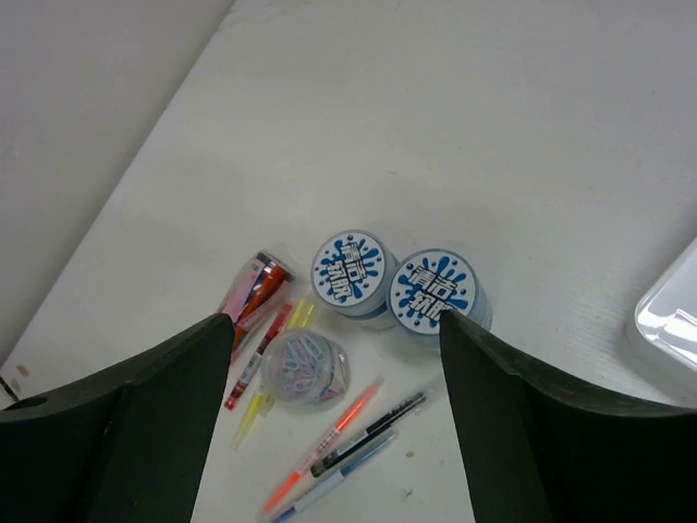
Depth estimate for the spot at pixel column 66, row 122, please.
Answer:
roughly 54.0 centimetres
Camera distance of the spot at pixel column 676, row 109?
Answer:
roughly 33.5 centimetres
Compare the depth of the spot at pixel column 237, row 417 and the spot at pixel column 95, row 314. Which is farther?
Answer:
the spot at pixel column 95, row 314
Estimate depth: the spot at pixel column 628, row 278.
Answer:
roughly 30.6 centimetres
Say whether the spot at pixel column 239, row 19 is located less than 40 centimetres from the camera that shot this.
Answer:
no
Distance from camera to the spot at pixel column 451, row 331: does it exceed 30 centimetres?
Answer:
no
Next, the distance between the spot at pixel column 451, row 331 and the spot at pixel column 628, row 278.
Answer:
roughly 24.3 centimetres
